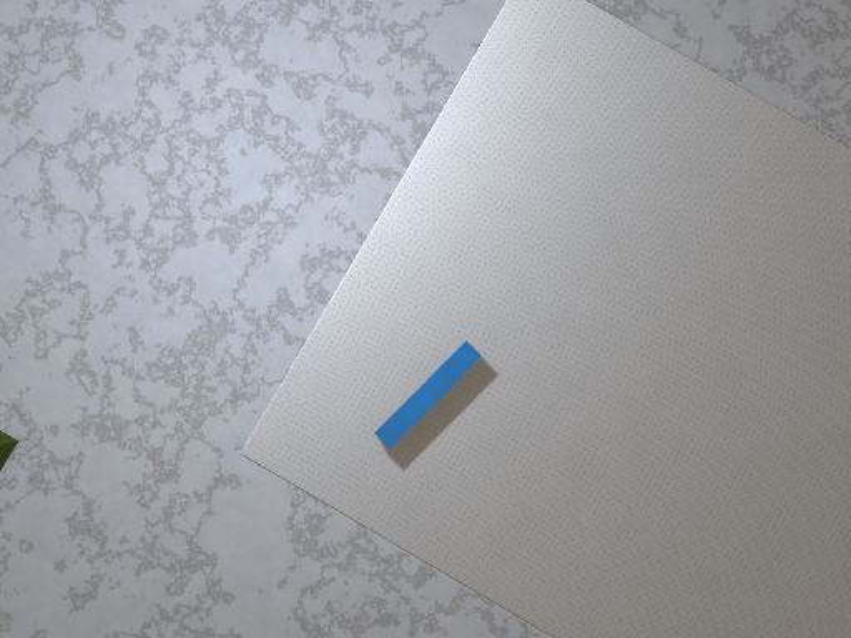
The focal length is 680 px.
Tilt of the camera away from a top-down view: 3 deg
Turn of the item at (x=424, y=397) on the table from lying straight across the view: 45 deg
